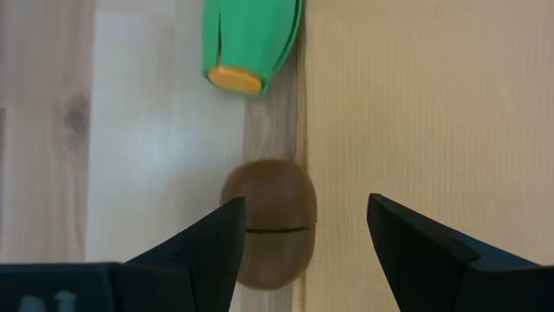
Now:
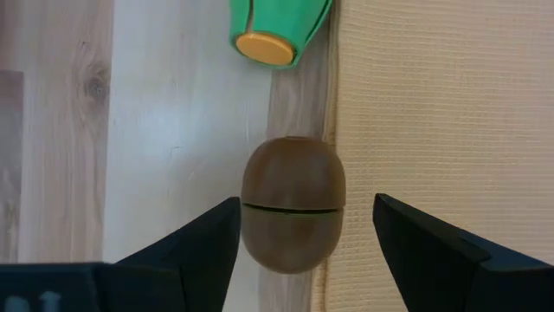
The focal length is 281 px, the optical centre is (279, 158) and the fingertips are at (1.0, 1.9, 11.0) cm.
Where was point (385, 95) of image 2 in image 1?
[351, 122]
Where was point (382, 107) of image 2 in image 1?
[348, 131]
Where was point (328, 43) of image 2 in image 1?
[296, 73]
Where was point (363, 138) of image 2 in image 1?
[332, 160]
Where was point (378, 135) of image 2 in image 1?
[346, 157]
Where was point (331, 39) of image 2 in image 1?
[298, 70]
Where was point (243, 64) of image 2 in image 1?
[217, 94]
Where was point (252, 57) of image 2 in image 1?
[225, 88]
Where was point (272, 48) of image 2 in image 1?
[242, 81]
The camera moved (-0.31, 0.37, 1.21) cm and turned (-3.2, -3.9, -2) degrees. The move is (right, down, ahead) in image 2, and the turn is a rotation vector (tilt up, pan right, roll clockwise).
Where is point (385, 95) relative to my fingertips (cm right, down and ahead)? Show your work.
Same point in image 1: (351, 122)
Lens distortion: small, but there's too little parallax to triangulate reliably
Depth ≈ 15.3 cm
Right of the camera = (x − centre x) × depth ÷ focal length = (385 − 279) × 15.3 ÷ 281 = 5.8 cm
Down from the camera = (y − centre y) × depth ÷ focal length = (95 − 158) × 15.3 ÷ 281 = -3.4 cm
From the fingertips = (right, down, depth) − fingertips = (5.8, -3.4, 15.3) − (1.0, 1.9, 11.0) = (4.8, -5.3, 4.3) cm
Is that point where the fingertips would close? no
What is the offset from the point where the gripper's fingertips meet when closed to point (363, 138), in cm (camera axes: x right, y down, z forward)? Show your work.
Same point in image 1: (332, 160)
Lens distortion: small
Corrected for the turn = (332, 160) rotated by (3.2, 3.9, 2) degrees = (352, 146)
Shift in x = 352 − 363 = -11 px
Pixels from centre = 352 − 279 = 73 px
Depth = (focal length × move right − pixels from centre × move ahead) ÷ shift = (281 × (-0.31) − 73 × 1.21) ÷ (-11) = (-87.11 − 88.33) ÷ (-11) = -175.44 ÷ (-11) = 15.9 cm
Right of the camera = (x − centre x) × depth ÷ focal length = (363 − 279) × 15.9 ÷ 281 = 4.8 cm
Down from the camera = (y − centre y) × depth ÷ focal length = (138 − 158) × 15.9 ÷ 281 = -1.1 cm
From the fingertips = (right, down, depth) − fingertips = (4.8, -1.1, 15.9) − (1.0, 1.9, 11.0) = (3.8, -3.0, 4.9) cm
Is that point where the fingertips would close? no
